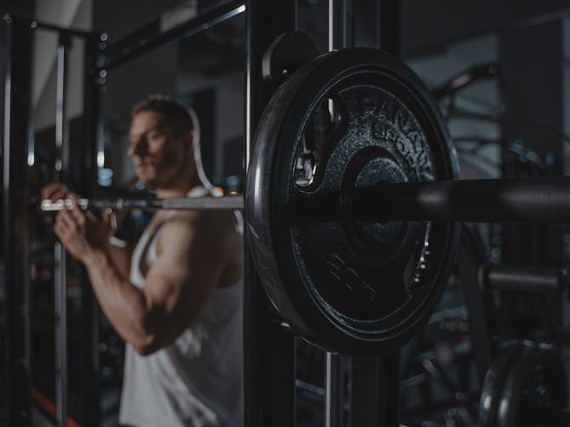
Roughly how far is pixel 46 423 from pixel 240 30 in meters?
3.83

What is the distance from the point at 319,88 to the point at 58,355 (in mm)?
1251

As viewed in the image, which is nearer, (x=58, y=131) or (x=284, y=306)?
(x=284, y=306)

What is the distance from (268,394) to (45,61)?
3098 millimetres

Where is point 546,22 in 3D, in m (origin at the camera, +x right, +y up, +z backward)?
(1.94, 1.42, -3.88)

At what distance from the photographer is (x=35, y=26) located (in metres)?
1.28

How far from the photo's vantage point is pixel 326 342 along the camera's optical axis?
535 mm

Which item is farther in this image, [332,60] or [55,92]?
[55,92]

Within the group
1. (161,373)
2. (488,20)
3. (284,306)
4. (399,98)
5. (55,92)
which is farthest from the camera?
(488,20)

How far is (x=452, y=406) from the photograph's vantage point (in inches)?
96.1

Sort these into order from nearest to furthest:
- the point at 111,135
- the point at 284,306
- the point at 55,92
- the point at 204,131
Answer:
the point at 284,306, the point at 55,92, the point at 111,135, the point at 204,131

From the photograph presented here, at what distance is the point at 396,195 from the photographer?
56 centimetres

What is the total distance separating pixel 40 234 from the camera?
276cm

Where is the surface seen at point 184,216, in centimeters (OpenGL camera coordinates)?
(-23, -1, -117)

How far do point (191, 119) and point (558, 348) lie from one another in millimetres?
2395

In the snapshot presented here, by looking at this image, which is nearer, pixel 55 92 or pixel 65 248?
pixel 65 248

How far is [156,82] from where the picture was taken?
10.3ft

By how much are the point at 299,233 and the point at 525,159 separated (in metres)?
2.05

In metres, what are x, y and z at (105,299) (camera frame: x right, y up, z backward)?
(-0.39, -0.18, -1.12)

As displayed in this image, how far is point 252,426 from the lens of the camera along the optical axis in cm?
65

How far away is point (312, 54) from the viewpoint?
65 cm

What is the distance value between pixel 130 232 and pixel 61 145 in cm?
90

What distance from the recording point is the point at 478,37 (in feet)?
12.6
